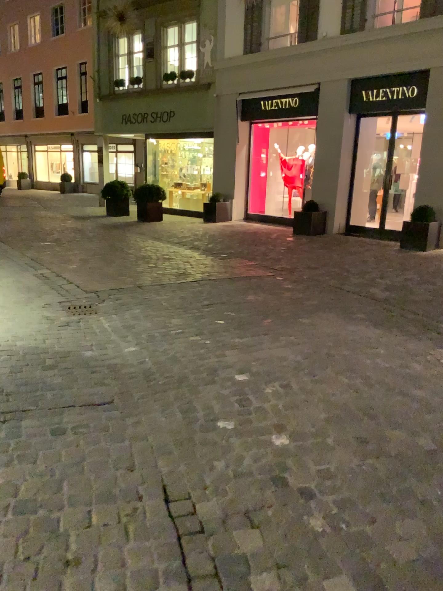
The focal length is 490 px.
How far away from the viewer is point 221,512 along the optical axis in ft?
6.24

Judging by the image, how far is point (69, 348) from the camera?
349cm

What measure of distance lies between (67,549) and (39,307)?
10.1 feet

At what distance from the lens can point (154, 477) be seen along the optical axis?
6.90ft

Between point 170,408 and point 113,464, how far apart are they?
577 mm

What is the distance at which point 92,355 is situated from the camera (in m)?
3.39

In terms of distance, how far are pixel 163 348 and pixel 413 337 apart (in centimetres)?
204

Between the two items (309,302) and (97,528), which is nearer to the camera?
(97,528)

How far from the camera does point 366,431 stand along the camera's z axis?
2494mm

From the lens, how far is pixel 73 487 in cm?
200

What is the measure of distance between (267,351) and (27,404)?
5.50ft

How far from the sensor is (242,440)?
240 centimetres

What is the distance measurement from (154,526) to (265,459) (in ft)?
2.07

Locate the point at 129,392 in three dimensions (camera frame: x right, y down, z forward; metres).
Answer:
(-0.54, 0.61, 2.87)

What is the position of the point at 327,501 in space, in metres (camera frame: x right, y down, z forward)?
(0.43, 0.86, 1.97)

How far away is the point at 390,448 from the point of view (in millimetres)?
2357

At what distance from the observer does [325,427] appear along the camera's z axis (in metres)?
2.53

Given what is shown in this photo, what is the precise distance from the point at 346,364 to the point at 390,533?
1618mm

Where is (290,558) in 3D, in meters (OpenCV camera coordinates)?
(0.24, 0.93, 1.68)
